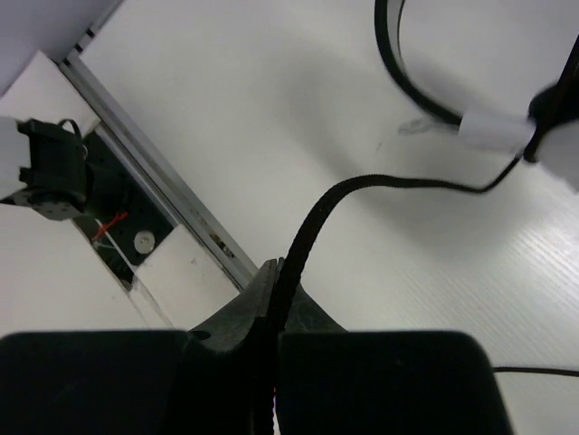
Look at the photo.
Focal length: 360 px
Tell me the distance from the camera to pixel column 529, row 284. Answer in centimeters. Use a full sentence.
The distance from the camera to pixel column 529, row 284 is 32.1 centimetres.
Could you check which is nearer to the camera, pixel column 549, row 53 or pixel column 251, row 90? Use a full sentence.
Measured from the camera, the closer of pixel column 549, row 53 and pixel column 251, row 90 is pixel column 549, row 53.
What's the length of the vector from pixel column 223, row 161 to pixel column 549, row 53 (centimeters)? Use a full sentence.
Pixel column 223, row 161 and pixel column 549, row 53 sit about 35.3 centimetres from each other.
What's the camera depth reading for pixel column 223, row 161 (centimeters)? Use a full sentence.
The image puts pixel column 223, row 161 at a depth of 42.8 centimetres.
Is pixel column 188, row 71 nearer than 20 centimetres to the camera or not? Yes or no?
No.
